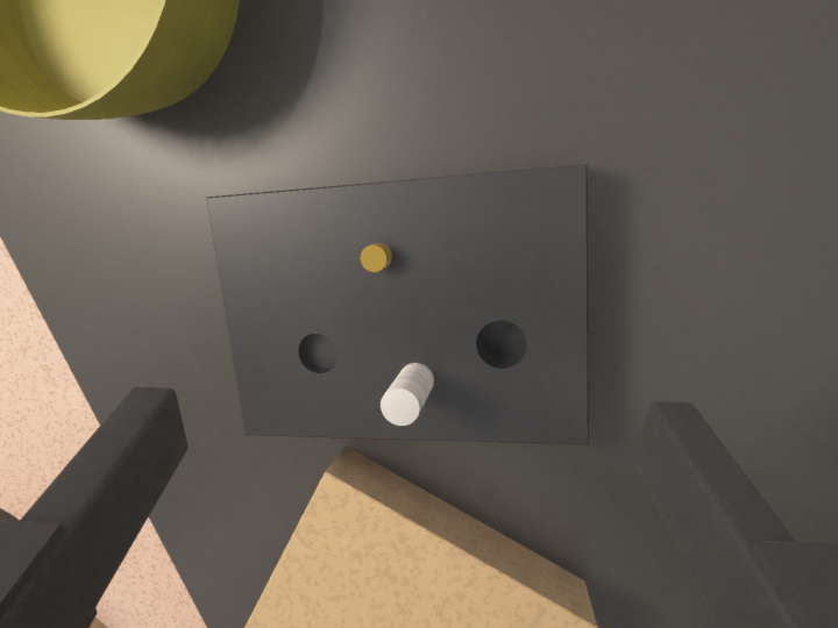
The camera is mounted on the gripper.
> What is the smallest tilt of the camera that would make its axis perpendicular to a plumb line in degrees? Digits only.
72
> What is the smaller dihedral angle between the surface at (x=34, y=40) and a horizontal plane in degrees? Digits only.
0
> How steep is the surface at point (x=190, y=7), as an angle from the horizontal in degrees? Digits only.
86
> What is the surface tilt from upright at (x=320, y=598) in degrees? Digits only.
81
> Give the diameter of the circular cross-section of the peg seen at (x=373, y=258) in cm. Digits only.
1
